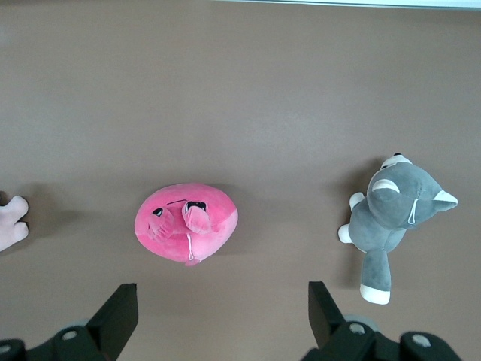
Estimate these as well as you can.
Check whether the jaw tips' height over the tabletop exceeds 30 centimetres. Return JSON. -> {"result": true}
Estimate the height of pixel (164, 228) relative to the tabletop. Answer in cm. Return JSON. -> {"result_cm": 19.5}
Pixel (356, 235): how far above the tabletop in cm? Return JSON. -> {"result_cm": 5.5}
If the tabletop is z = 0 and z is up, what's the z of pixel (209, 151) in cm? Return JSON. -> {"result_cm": 0.0}
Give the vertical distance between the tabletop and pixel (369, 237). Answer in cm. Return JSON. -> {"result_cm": 8.0}
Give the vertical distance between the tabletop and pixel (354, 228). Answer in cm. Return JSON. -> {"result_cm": 5.1}
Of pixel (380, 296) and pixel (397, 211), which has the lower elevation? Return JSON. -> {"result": "pixel (380, 296)"}
